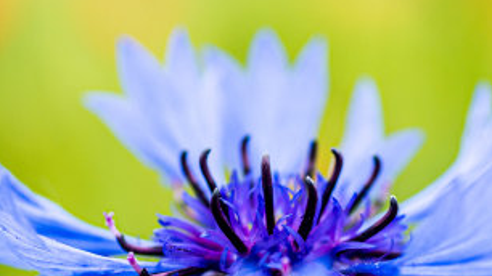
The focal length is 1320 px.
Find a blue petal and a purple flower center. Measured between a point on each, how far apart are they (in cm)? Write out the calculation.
Blue petal: pixel (372, 142), depth ≈ 10.0 cm
Purple flower center: pixel (272, 235), depth ≈ 8.7 cm
Difference across the image ≈ 1.0 cm
Depth difference = 10.0 - 8.7 = 1.3 cm
Straight-line distance = sqrt(difference across the image^2 + depth difference^2) = sqrt(1.0^2 + 1.3^2) = 1.6 cm
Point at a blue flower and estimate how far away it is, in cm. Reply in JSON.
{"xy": [293, 214], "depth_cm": 8.8}
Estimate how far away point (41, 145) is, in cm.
14.6
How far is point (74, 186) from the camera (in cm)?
14.6
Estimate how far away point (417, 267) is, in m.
0.079
